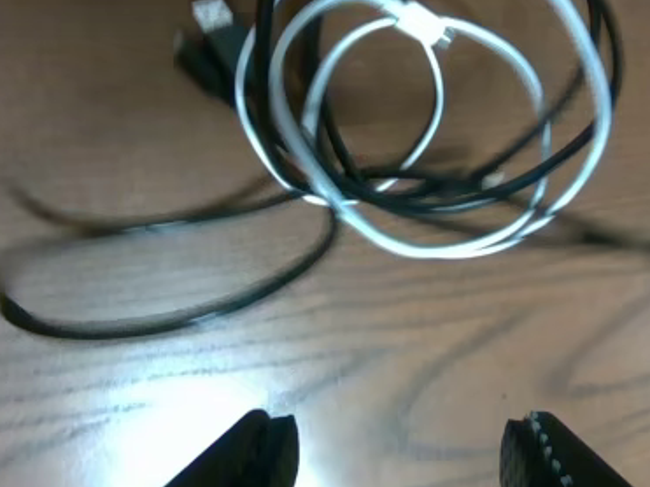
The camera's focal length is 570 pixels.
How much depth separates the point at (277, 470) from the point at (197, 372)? 145mm
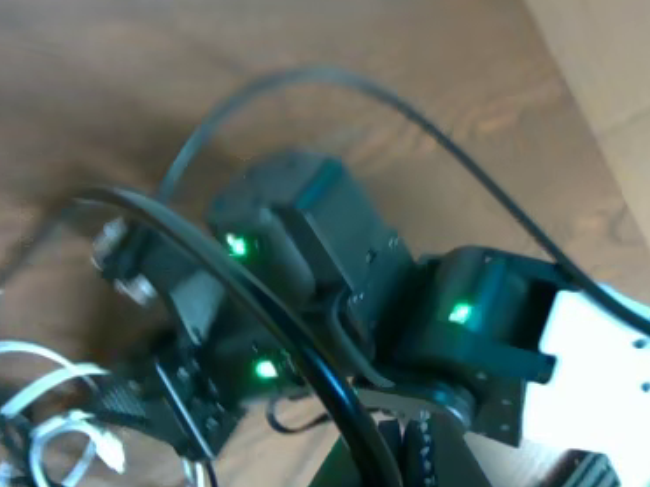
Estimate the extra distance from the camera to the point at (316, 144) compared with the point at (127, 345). 149mm
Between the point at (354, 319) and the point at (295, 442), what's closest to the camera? the point at (354, 319)
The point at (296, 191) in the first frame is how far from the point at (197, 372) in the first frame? 85mm
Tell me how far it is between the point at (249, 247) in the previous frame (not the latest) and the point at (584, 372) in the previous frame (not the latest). 195mm
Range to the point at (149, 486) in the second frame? 407mm
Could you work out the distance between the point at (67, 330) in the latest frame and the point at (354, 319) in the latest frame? 248mm
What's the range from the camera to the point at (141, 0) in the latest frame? 524mm
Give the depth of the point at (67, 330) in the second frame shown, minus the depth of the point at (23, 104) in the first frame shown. 198mm
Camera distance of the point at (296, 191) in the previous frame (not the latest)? 245mm
